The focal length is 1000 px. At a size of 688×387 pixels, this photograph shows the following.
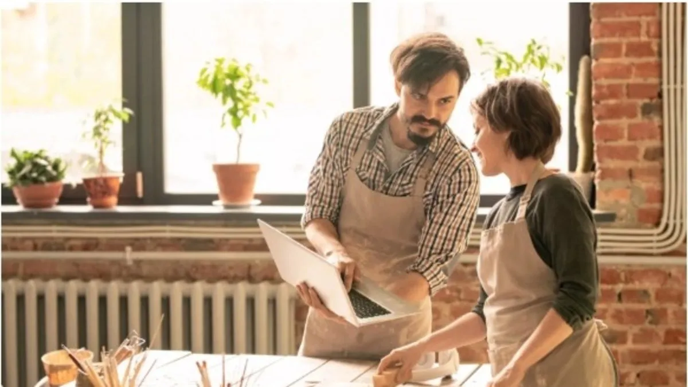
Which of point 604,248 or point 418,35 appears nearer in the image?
point 418,35

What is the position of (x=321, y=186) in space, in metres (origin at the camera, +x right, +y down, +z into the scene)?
(-0.06, -0.02, 2.84)

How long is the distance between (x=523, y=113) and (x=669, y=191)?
1.97 metres

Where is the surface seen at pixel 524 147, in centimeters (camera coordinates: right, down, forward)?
(38, -10, 210)

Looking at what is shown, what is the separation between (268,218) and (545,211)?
212 cm

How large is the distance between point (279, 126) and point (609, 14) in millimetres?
1455

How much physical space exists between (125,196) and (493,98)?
8.74 feet

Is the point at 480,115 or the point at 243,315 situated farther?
the point at 243,315

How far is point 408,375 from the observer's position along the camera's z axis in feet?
7.63

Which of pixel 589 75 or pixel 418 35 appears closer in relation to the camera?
pixel 418 35

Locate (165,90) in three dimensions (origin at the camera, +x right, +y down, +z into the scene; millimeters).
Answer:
(-789, -457, 4410)

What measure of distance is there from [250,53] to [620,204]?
1672 mm

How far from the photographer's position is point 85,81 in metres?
4.43

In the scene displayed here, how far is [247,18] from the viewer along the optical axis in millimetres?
4309

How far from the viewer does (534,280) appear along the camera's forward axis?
208cm

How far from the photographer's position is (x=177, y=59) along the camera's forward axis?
14.4 ft

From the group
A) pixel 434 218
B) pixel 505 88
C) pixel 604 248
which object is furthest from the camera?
pixel 604 248

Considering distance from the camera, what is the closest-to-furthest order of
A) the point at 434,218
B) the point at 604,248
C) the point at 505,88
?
the point at 505,88
the point at 434,218
the point at 604,248

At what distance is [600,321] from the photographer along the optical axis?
2252 millimetres

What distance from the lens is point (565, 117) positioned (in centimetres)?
413

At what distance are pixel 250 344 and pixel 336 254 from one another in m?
1.67

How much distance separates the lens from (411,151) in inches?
108

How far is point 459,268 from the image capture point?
13.2ft
